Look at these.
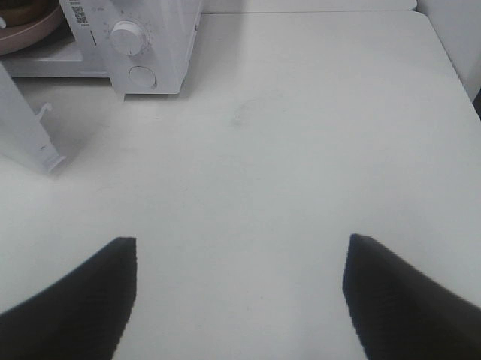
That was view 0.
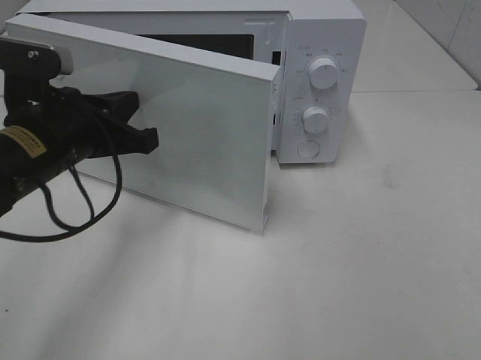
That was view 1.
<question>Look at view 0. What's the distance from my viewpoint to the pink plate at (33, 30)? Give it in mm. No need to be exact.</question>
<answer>The estimated depth of the pink plate at (33, 30) from the camera is 532 millimetres.</answer>
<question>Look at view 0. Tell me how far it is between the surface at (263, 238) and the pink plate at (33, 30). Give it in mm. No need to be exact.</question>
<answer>Straight-line distance, the surface at (263, 238) to the pink plate at (33, 30): 436 millimetres.</answer>
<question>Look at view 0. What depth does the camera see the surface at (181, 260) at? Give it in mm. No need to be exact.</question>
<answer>The z-distance from the camera to the surface at (181, 260) is 369 millimetres.</answer>
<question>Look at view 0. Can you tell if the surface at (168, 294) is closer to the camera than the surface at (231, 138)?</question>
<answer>yes</answer>
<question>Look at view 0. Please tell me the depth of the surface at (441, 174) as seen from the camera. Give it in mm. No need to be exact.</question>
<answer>The camera's distance to the surface at (441, 174) comes out to 429 millimetres.</answer>
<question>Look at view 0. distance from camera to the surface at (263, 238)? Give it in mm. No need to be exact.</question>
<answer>Along the camera's viewing axis, the surface at (263, 238) is 380 millimetres out.</answer>
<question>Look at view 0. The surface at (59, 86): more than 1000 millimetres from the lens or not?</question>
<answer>no</answer>
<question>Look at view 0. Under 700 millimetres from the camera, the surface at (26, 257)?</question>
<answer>yes</answer>
